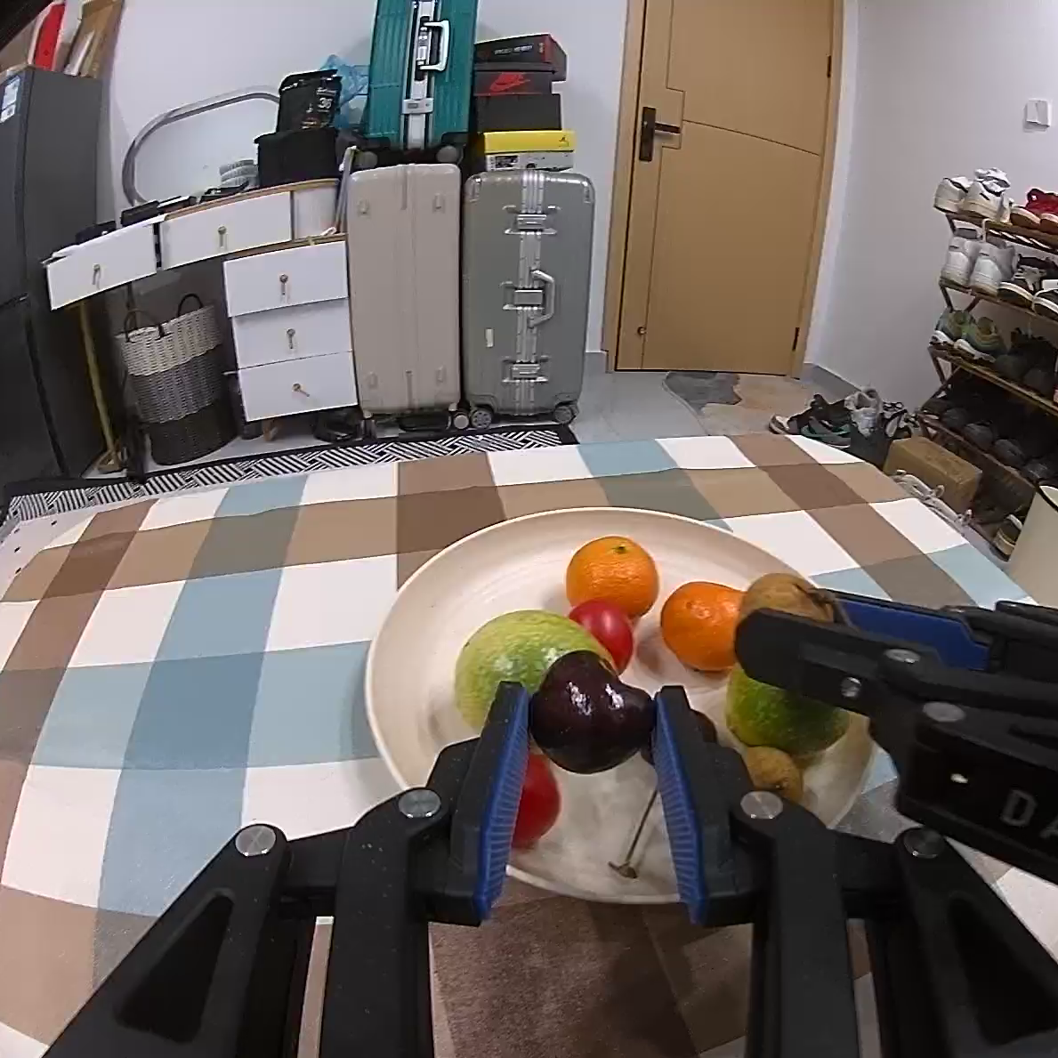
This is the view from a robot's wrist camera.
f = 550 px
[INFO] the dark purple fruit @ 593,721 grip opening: 26mm
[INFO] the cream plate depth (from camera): 257mm
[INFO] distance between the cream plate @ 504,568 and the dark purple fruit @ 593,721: 154mm
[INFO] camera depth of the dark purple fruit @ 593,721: 111mm
